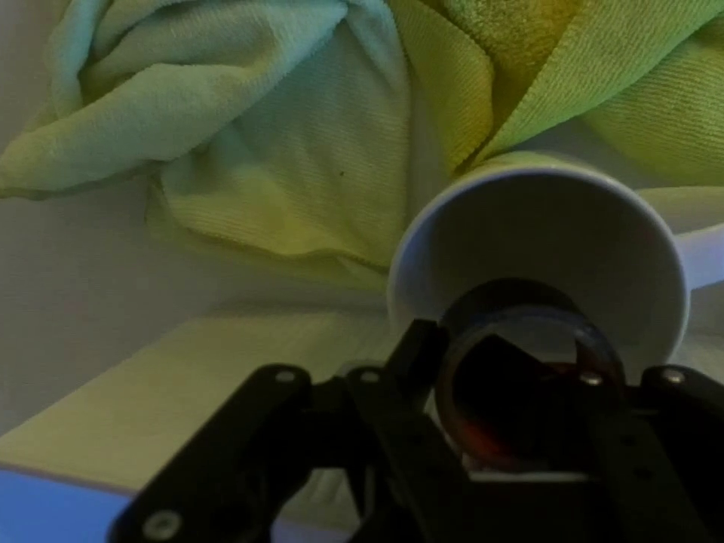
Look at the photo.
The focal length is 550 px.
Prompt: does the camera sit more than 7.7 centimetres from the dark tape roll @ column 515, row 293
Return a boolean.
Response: True

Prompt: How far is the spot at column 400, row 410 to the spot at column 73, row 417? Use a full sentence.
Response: Measured in 3D, the distance from the spot at column 400, row 410 to the spot at column 73, row 417 is 13.9 centimetres.

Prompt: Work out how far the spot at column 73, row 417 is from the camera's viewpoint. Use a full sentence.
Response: In this image, the depth of the spot at column 73, row 417 is roughly 19.0 centimetres.

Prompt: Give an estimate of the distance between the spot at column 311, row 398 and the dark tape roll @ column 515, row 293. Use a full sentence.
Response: As the crow flies, the spot at column 311, row 398 to the dark tape roll @ column 515, row 293 is 6.8 centimetres.

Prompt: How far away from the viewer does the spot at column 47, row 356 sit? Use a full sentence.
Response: Seen from the camera, the spot at column 47, row 356 lies at a depth of 38.1 centimetres.

